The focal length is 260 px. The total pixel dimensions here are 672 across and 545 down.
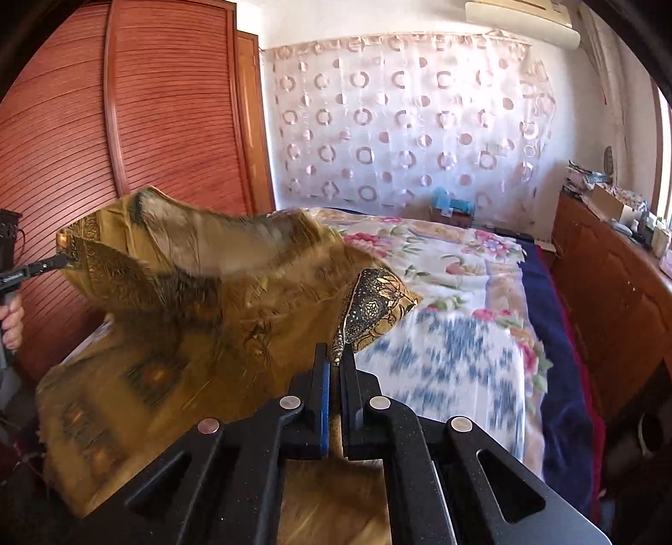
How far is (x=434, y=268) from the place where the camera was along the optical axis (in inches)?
35.62

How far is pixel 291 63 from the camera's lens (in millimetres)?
1638

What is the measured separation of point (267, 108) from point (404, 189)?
134.6cm

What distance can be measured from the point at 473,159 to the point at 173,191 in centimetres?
178.2

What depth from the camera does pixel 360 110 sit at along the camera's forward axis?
5.529 feet

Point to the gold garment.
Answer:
(233, 317)

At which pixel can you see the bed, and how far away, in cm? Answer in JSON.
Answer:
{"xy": [463, 259], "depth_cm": 95.1}

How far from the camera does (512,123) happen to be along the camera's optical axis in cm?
128.1

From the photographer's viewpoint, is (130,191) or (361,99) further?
(361,99)

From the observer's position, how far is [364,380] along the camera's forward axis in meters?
0.089

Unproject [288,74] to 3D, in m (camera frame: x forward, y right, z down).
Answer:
(1.693, -0.379, -1.615)

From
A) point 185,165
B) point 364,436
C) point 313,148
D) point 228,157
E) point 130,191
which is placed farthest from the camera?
point 313,148

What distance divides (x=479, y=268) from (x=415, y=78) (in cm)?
142.4

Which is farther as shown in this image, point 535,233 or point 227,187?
point 535,233

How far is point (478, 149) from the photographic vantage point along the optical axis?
1500 mm

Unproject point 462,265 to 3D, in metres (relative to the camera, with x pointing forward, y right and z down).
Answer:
(0.912, 0.467, -0.032)

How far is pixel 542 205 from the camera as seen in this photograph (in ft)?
4.758

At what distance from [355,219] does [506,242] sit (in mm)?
758

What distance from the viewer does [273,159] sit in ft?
7.082
